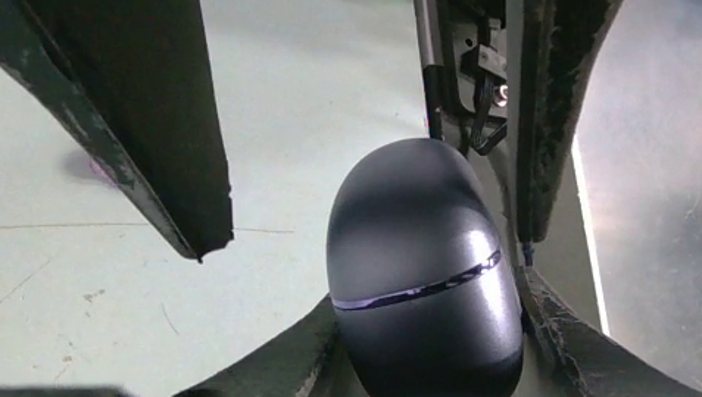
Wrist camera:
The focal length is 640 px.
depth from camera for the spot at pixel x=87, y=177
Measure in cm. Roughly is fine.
The spot at pixel x=87, y=177 lies at roughly 29 cm from the camera.
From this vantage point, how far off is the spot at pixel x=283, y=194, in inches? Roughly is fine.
The camera is separated from the spot at pixel x=283, y=194 by 13 in.
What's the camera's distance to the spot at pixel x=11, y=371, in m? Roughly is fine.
In this image, the depth of the spot at pixel x=11, y=371 is roughly 0.26 m.
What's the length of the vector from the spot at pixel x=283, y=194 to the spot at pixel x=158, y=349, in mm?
The straight-line distance between the spot at pixel x=283, y=194 and the spot at pixel x=158, y=349 is 94 mm.
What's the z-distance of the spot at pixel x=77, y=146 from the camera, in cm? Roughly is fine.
In this image, the depth of the spot at pixel x=77, y=146 is roughly 29 cm.
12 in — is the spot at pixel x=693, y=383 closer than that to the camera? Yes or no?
no
